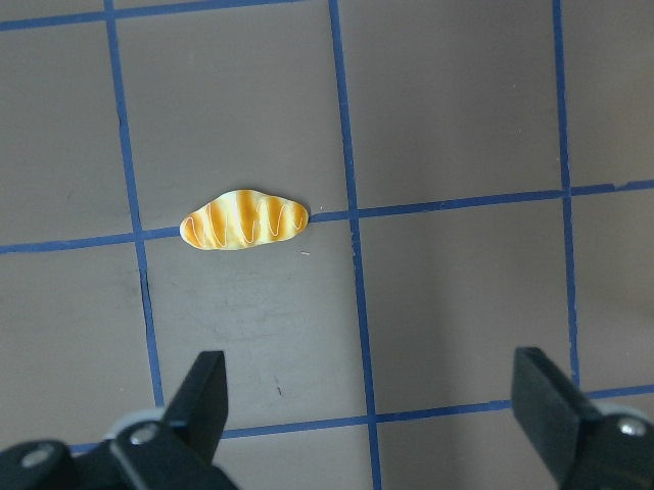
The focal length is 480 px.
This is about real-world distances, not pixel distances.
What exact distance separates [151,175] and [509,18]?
42.6 centimetres

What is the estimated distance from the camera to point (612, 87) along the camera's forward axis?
0.527 metres

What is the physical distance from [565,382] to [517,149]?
1.506 feet

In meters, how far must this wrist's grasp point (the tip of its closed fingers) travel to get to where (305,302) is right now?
0.388

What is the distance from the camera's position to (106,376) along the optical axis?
0.547 metres

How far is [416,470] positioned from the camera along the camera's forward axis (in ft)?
1.850

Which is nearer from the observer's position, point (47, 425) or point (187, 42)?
point (187, 42)

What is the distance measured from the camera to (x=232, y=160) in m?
0.526

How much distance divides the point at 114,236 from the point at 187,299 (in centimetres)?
10.6

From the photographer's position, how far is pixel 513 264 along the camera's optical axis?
543 millimetres

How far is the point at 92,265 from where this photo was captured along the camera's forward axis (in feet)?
1.752

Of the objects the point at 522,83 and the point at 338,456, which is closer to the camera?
the point at 522,83

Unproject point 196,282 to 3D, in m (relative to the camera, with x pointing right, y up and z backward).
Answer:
(-0.156, -0.044, -0.538)

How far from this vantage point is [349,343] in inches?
21.59

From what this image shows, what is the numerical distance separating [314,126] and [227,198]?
123 millimetres

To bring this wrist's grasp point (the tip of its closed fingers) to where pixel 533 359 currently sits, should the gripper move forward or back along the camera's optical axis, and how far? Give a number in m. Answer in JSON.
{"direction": "back", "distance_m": 0.028}

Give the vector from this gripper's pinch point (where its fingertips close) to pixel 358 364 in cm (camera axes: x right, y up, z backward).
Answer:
(1.5, -10.2, -39.2)

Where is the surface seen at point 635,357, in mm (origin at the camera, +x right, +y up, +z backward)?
(350, -134, -556)

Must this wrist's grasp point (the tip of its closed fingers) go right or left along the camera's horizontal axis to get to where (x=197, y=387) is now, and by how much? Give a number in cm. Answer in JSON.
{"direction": "left", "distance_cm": 4.6}

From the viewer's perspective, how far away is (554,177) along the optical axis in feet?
1.756

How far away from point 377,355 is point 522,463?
0.718ft

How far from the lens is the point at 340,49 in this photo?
51.8 cm

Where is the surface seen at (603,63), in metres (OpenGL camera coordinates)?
(0.295, 0.198, -0.525)

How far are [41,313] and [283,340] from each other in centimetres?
27.4
